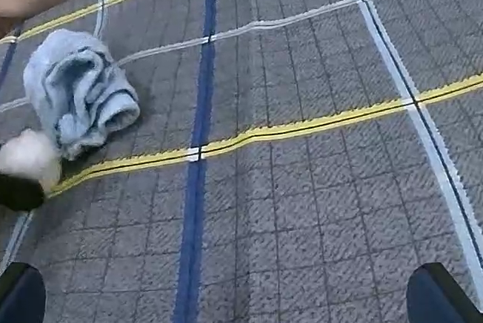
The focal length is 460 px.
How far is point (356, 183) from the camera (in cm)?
17.4
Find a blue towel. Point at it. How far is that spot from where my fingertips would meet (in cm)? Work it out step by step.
Where the fingertips would meet: pixel (229, 262), depth ≈ 12.9 cm
Blue towel: pixel (81, 96), depth ≈ 22.9 cm
Forward = object depth - fingertip depth = 22.9 - 12.9 = 10.0 cm
Right of the fingertips ≈ -7.6 cm
Down from the fingertips ≈ -5.7 cm
Distance = sqrt(forward^2 + right^2 + down^2) = sqrt(10.0^2 + (-7.6)^2 + (-5.7)^2) = 13.8 cm
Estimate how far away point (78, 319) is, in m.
0.166
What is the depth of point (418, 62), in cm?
21.0
